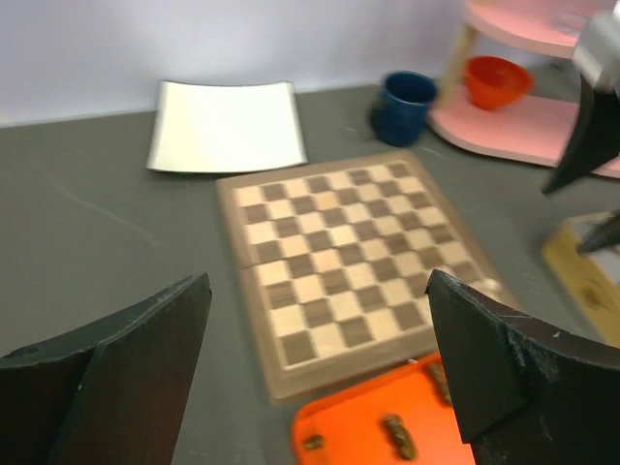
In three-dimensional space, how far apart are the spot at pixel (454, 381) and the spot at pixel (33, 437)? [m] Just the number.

0.108

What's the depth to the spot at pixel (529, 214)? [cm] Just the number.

54.4

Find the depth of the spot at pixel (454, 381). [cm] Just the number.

12.0

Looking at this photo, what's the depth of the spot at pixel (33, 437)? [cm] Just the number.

6.3

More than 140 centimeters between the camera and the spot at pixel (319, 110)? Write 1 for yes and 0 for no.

0

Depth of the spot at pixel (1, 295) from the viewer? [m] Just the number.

0.398

